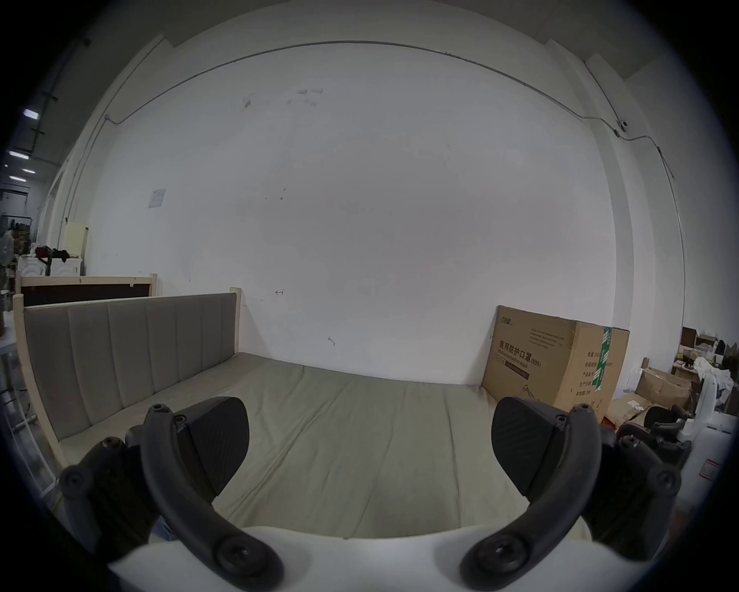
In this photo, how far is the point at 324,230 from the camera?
1.142m

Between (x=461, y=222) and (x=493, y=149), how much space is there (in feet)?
2.051

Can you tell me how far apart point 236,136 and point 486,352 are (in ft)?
7.301

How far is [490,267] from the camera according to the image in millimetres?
1139

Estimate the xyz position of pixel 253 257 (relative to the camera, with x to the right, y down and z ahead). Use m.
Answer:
(-0.681, -0.233, 1.154)

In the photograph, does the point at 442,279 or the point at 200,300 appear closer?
the point at 200,300

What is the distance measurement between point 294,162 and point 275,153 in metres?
0.168

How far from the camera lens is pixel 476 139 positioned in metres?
1.083

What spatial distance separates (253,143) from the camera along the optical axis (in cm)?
110.3

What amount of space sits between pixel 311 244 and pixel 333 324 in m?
0.451

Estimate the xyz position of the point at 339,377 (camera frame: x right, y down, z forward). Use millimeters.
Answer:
(-157, 418, 1087)

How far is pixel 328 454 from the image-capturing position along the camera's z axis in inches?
20.18

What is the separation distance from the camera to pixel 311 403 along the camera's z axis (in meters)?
0.784

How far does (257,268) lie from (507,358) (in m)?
1.461

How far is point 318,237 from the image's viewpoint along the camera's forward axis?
1145mm

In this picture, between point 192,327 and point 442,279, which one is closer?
point 192,327

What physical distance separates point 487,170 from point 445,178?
0.316m

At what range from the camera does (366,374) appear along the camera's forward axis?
117.7 centimetres

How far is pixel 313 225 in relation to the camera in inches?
44.93

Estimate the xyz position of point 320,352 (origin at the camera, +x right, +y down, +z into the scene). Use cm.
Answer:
(-27.8, 30.9, 117.6)

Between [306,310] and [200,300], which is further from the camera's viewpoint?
[306,310]
